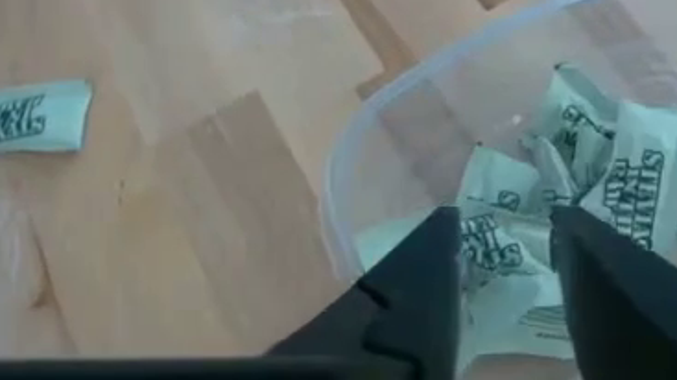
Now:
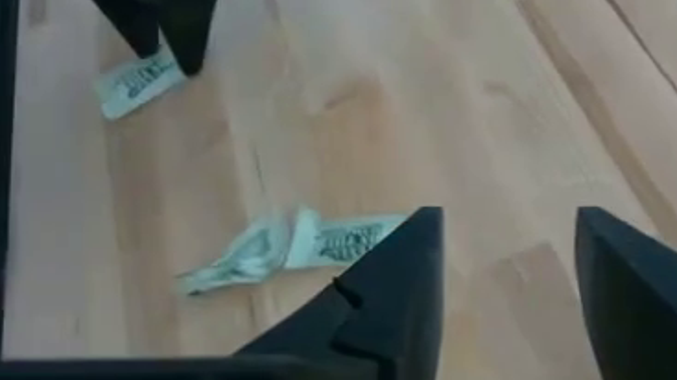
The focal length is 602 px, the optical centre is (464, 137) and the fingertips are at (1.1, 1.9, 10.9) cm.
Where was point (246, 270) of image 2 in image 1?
out of view
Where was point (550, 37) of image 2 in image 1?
out of view
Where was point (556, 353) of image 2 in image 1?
[264, 218]
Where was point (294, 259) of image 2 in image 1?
out of view
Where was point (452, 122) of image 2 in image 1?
out of view
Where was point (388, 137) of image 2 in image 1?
out of view
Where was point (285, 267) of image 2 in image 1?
out of view
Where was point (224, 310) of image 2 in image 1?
out of view
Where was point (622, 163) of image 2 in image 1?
out of view
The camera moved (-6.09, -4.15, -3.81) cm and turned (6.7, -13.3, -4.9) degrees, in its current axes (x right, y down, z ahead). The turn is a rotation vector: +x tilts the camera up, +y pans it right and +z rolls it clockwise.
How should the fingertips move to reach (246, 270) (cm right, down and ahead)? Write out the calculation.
In image 1: out of view, so can't triangulate
Depth: about 28.6 cm
Right of the camera = (x - centre x) * depth / focal length = (246 - 464) * 28.6 / 602 = -10.4 cm
Down from the camera = (y - centre y) * depth / focal length = (270 - 137) * 28.6 / 602 = 6.3 cm
From the fingertips = (right, down, depth) - fingertips = (-10.4, 6.3, 28.6) - (1.1, 1.9, 10.9) = (-11.5, 4.4, 17.7) cm
Would closing now pinch that exact spot? no
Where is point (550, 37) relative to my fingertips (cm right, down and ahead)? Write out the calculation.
In image 1: out of view, so can't triangulate
Depth: about 32.2 cm
Right of the camera = (x - centre x) * depth / focal length = (550 - 464) * 32.2 / 602 = 4.6 cm
Down from the camera = (y - centre y) * depth / focal length = (37 - 137) * 32.2 / 602 = -5.3 cm
From the fingertips = (right, down, depth) - fingertips = (4.6, -5.3, 32.2) - (1.1, 1.9, 10.9) = (3.5, -7.2, 21.3) cm
Would closing now pinch that exact spot? no
